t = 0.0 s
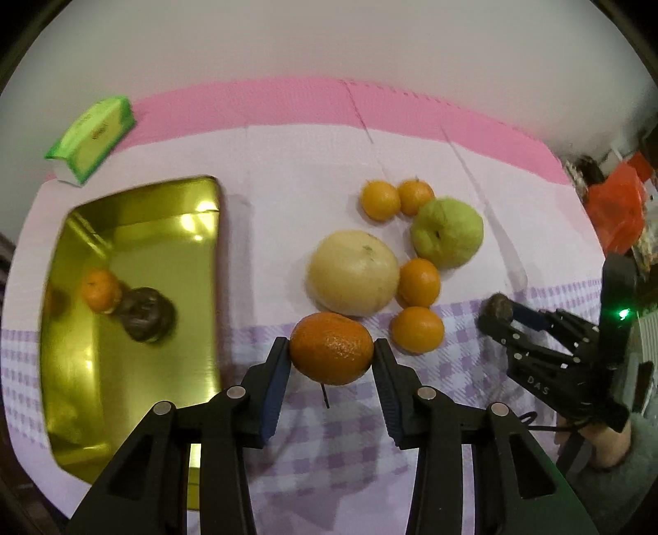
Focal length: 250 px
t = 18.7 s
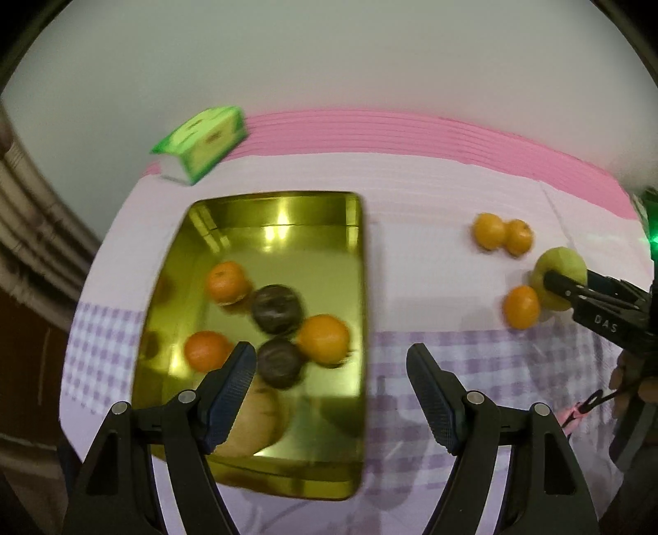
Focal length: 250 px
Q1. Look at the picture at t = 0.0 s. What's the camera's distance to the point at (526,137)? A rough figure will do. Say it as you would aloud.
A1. Sixteen inches.

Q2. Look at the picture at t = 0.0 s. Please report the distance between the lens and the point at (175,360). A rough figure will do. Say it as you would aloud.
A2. Six inches.

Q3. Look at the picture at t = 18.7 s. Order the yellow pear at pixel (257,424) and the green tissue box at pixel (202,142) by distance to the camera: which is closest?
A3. The yellow pear.

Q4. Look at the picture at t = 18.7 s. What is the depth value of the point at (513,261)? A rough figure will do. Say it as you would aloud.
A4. Nine inches.

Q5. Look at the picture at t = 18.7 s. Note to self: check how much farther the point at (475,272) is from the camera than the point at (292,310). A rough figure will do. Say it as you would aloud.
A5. One inch.

